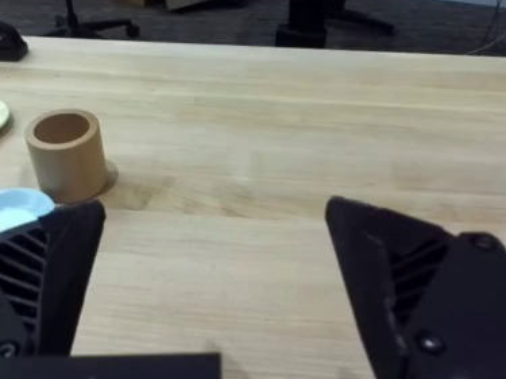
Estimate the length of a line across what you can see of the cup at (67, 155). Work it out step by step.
True size: about 5.6 cm
Endpoints: (33, 165), (102, 146)
Size in pixels = sqrt((102 - 33)^2 + (165 - 146)^2) = 72 px
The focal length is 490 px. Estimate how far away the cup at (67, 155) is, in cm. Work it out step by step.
Depth = focal length * true size / size in pixels = 490 * 5.6 / 72 = 38.1 cm
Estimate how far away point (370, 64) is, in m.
0.612
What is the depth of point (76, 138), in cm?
42.8
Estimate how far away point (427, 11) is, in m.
2.951
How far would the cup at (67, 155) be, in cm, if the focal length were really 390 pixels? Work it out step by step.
Depth = focal length * true size / size in pixels = 390 * 5.6 / 72 = 30.3 cm
